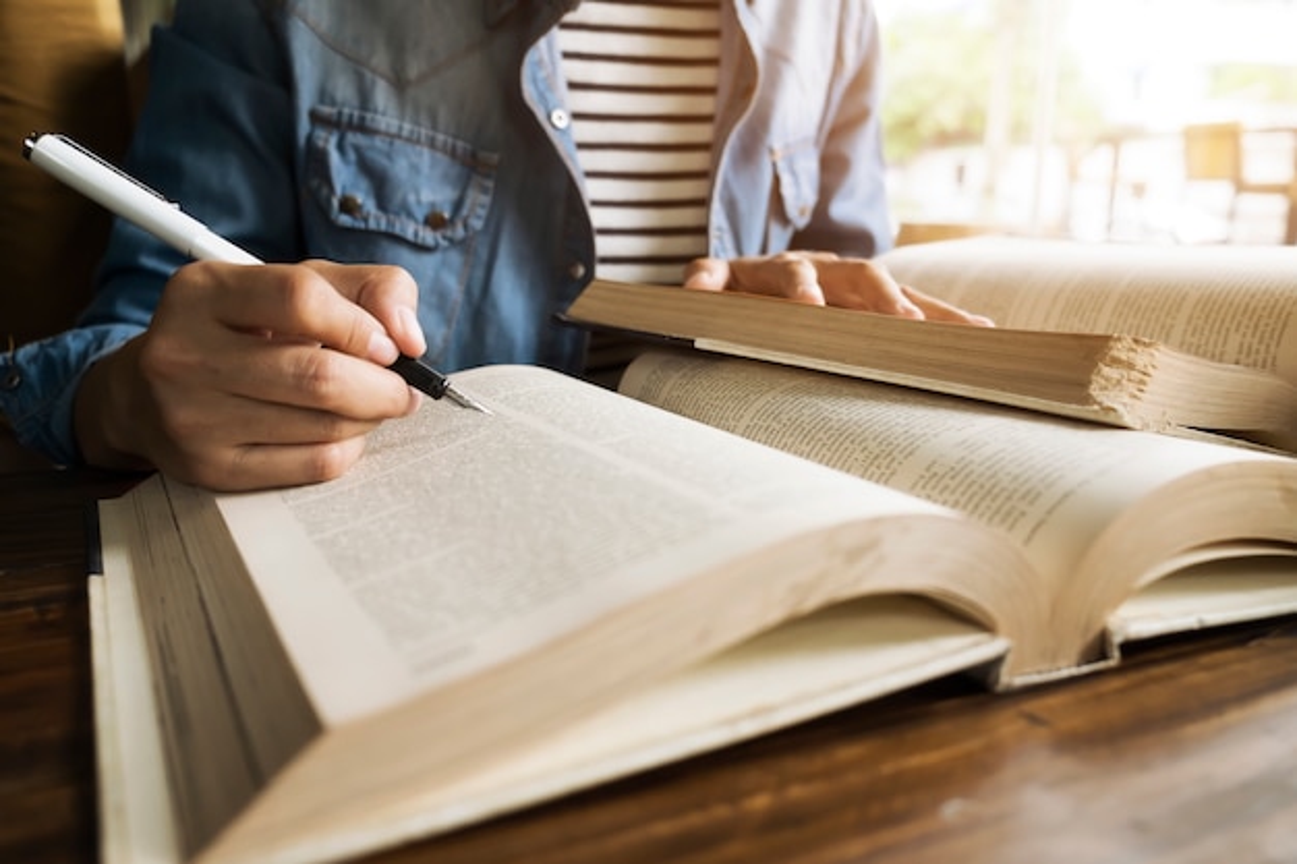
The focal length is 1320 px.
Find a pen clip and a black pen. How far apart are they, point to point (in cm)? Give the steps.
Pen clip: at (96, 158), depth ≈ 34.0 cm
Black pen: at (181, 231), depth ≈ 34.5 cm
Offset across the image ≈ 2.7 cm
Depth offset = 34.5 − 34.0 = 0.5 cm
Distance = √(offset across the image² + depth offset²) = √(2.7² + 0.5²) = 2.7 cm
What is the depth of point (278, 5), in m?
0.51
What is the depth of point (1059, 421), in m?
0.32
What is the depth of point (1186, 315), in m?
0.39
